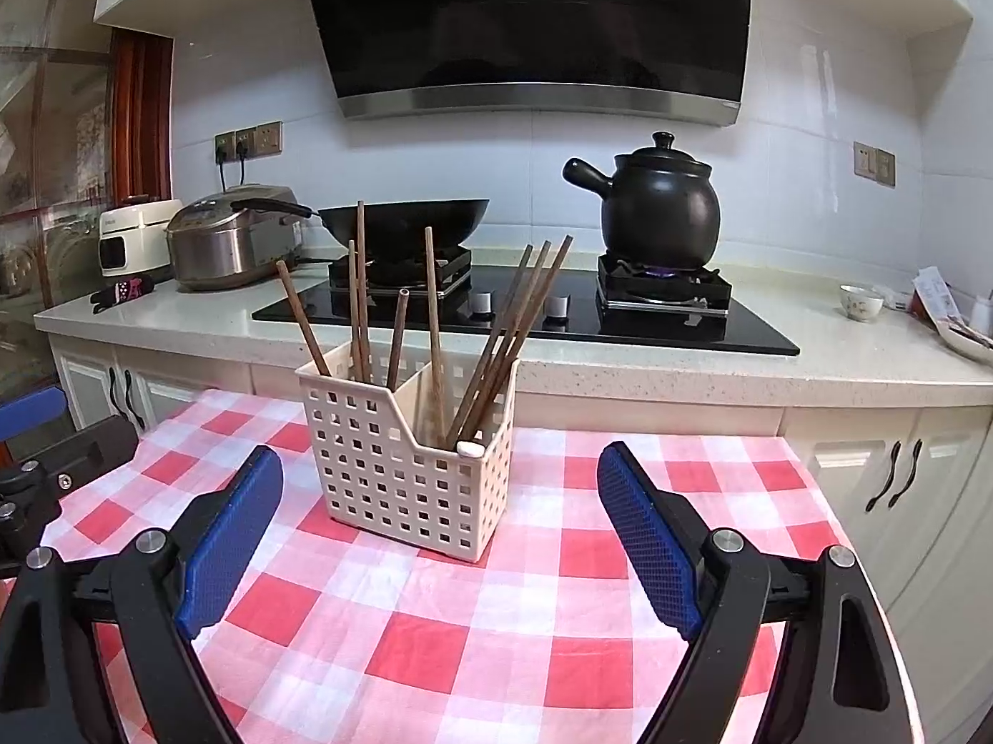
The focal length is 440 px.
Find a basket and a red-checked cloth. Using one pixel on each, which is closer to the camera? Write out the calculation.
Basket: at (384, 482), depth ≈ 31.8 cm
Red-checked cloth: at (360, 660), depth ≈ 22.6 cm
Comparison: 22.6 < 31.8
Answer: red-checked cloth
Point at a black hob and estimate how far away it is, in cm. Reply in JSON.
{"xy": [742, 331], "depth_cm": 52.2}
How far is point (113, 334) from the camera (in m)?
0.669
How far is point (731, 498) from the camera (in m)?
0.347
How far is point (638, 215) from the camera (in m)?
0.616
